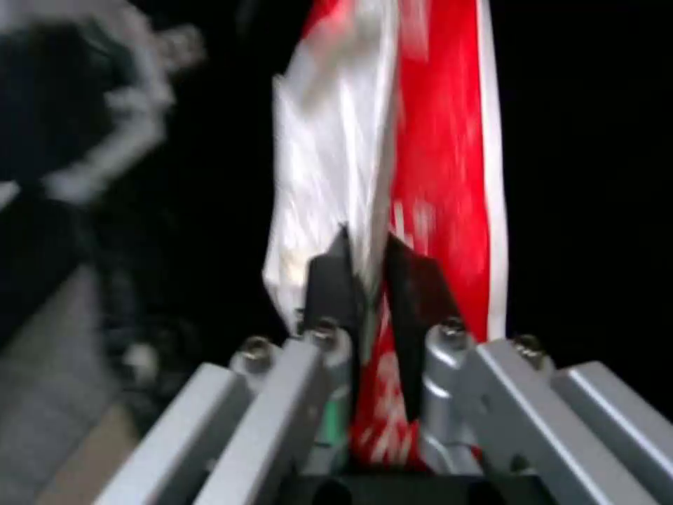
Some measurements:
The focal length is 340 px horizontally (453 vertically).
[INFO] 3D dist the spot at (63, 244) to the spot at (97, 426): 0.259 metres
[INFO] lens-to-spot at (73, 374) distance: 0.505 metres
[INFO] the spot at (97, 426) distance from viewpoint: 0.553 metres
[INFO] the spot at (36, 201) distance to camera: 0.388 metres
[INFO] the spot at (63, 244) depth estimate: 0.427 metres
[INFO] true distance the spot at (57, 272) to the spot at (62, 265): 0.008 metres
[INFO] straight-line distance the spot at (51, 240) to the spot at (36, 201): 0.042 metres
